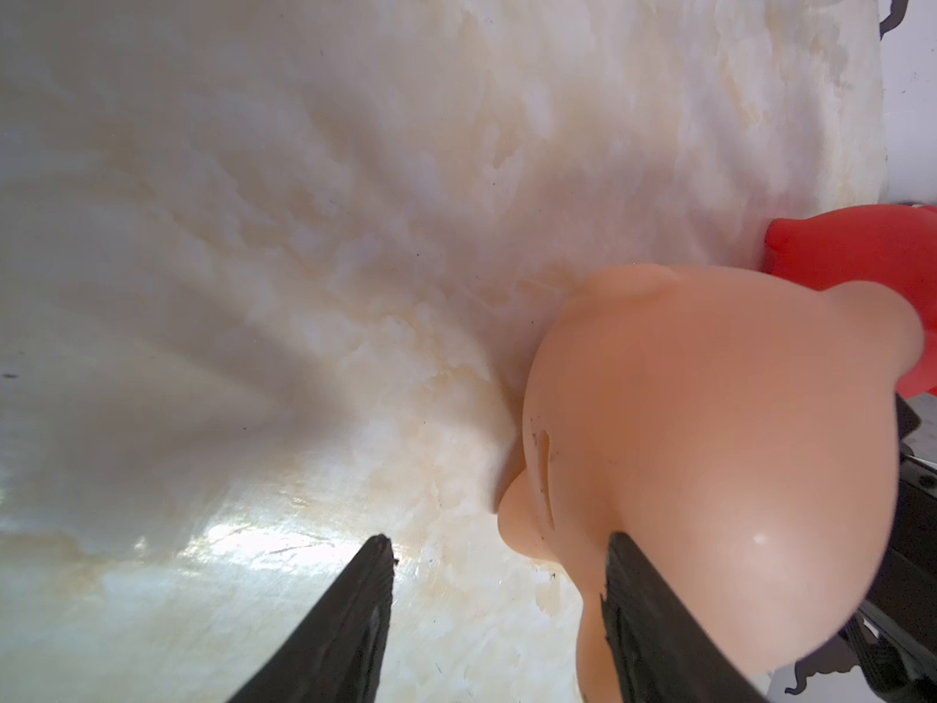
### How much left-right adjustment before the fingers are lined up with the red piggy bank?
Right: 22.3cm.

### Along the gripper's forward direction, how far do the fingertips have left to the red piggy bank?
Roughly 14.8cm.

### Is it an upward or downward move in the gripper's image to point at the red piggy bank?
Up.

